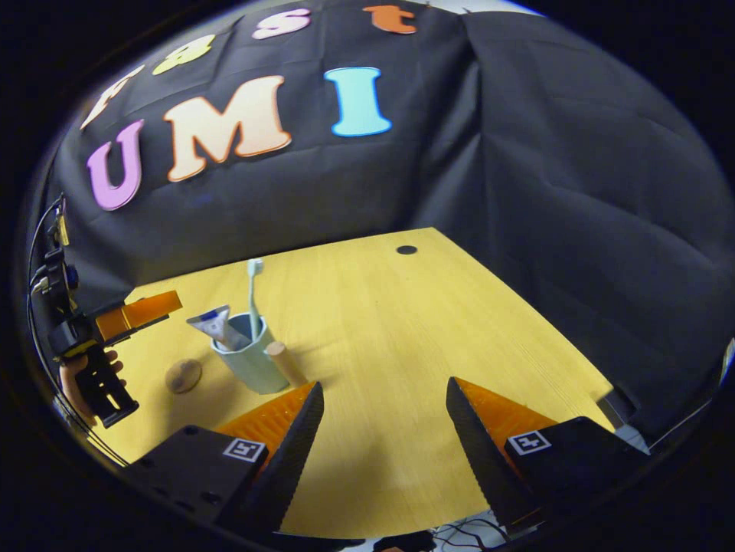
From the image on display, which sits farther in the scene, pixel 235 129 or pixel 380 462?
pixel 235 129

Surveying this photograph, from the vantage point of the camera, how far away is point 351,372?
0.947 ft

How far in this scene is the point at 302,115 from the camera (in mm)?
516

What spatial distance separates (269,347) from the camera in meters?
0.215

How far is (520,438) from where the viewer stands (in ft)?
0.205

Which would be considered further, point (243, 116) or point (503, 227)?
point (503, 227)

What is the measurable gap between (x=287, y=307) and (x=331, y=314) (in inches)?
3.64

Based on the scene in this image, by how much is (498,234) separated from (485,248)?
0.099 meters

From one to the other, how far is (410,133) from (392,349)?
66.7 centimetres

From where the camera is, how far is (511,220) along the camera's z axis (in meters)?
0.681

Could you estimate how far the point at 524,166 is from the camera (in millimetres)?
549

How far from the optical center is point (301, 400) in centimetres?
12.1

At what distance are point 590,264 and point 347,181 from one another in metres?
0.702

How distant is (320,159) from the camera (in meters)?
0.593

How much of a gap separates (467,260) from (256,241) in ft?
1.882

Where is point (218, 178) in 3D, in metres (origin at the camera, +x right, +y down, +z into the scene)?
(-0.411, -0.305, 0.537)

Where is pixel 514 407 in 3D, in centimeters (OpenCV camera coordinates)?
(7.4, 7.6, 9.2)

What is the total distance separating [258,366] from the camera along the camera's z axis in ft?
0.758

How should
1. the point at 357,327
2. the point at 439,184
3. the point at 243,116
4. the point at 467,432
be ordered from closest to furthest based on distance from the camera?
1. the point at 467,432
2. the point at 357,327
3. the point at 243,116
4. the point at 439,184

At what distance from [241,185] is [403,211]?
492mm

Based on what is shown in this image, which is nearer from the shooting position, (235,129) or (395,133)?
(235,129)

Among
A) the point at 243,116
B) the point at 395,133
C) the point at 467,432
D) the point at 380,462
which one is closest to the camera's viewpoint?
the point at 467,432

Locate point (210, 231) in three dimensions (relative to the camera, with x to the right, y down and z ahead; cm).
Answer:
(-45.8, -15.0, 60.5)
